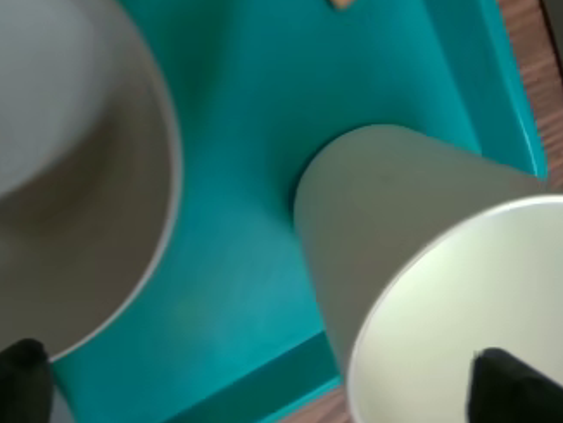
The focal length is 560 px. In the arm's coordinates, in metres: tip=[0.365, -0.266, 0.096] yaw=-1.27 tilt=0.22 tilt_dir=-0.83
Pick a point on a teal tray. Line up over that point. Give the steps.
Teal tray: at (289, 73)
Going straight down, the gripper lands at: (201, 169)
Error right in the picture ≈ 0.028 m
Error up in the picture ≈ 0.031 m
Picture right, in the arm's axes = (cos(yaw), sin(yaw)) = (cos(-1.27), sin(-1.27)) = (0.296, -0.955)
Picture up, in the arm's axes = (-sin(yaw), cos(yaw)) = (0.955, 0.296)
Move = error right × picture right + error up × picture up = 0.028 × (0.296, -0.955) + 0.031 × (0.955, 0.296) = (0.038, -0.018) m
Target = tip + move = (0.365, -0.266) + (0.038, -0.018) = (0.403, -0.284) m
Length of the move = √(0.038² + (-0.018)²) = 0.042 m
Lined up before moving (within 0.02 m)? 0.042 ≥ 0.02, so no
